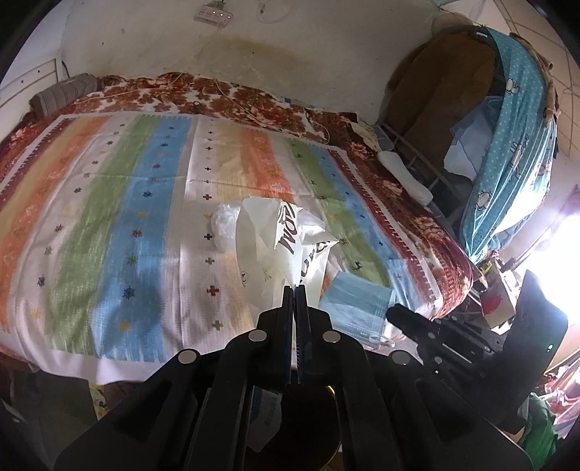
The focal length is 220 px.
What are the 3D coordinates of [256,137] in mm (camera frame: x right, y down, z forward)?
(-140, -390, 777)

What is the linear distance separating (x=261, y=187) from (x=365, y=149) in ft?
2.771

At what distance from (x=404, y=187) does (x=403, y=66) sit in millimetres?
852

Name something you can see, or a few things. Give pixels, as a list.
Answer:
- blue dotted cloth (507, 144)

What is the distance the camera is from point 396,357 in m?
0.063

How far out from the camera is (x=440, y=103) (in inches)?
32.78

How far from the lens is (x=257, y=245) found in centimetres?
14.9

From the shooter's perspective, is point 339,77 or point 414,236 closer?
point 414,236

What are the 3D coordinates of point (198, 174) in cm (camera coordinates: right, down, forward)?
(-23.8, -16.4, 50.9)

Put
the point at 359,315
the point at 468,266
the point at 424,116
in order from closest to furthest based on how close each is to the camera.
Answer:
the point at 359,315 < the point at 468,266 < the point at 424,116

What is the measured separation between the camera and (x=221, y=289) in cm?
34.2

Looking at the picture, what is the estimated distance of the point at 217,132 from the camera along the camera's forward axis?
689mm

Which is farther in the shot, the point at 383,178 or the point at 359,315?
the point at 383,178

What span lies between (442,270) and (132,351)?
2.788 feet

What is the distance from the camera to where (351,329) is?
192mm

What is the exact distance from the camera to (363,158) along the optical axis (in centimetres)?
109.0

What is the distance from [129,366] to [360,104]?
62.94 inches

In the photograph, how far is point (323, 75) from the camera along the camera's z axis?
102.6 cm
